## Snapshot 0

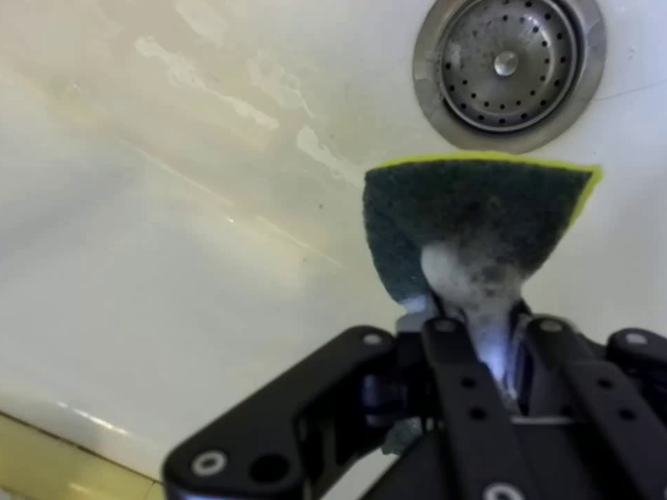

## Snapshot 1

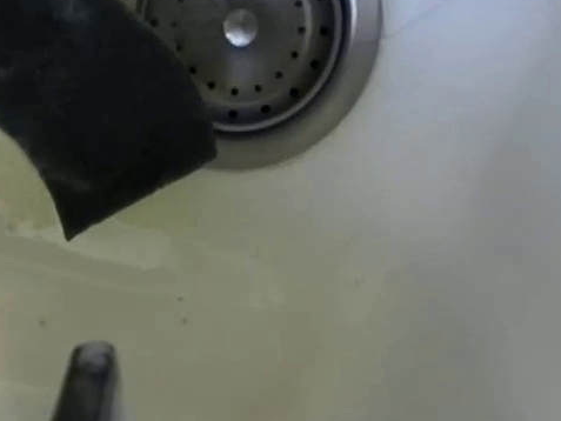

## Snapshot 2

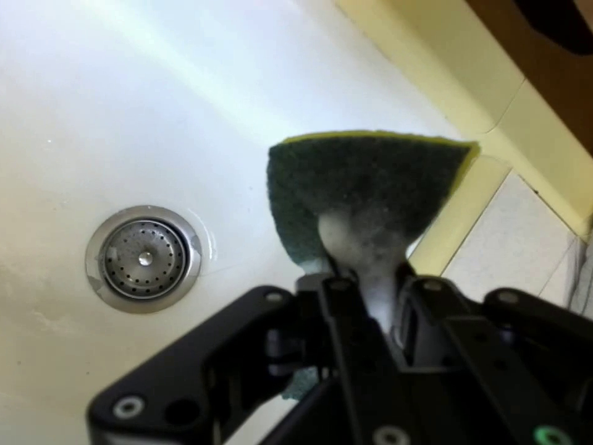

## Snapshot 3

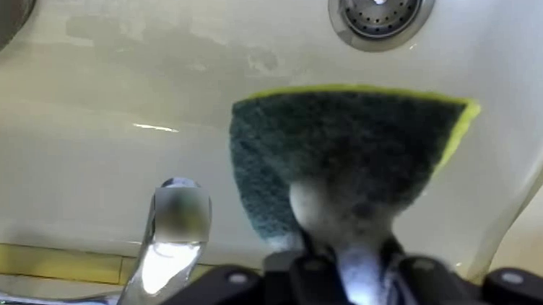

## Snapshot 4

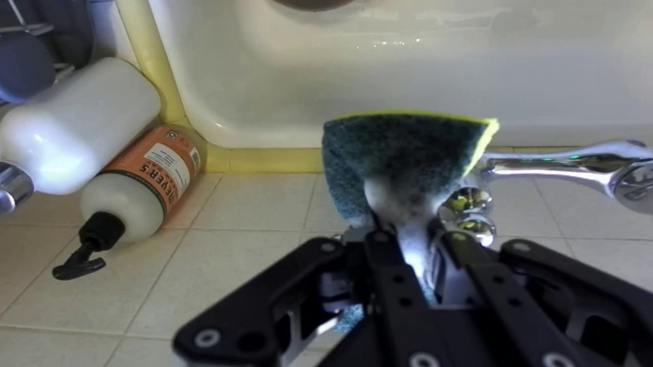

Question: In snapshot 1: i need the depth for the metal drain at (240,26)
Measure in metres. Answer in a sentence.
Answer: That's 0.36m.

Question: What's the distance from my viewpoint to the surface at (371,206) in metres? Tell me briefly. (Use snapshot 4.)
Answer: Depth: 0.15m.

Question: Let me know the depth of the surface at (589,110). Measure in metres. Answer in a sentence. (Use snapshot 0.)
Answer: The surface at (589,110) sits about 0.30m away.

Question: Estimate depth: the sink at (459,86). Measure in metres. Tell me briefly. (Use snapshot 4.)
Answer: Maybe 0.45m.

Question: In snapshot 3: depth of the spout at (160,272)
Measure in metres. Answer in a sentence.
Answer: That's 0.24m.

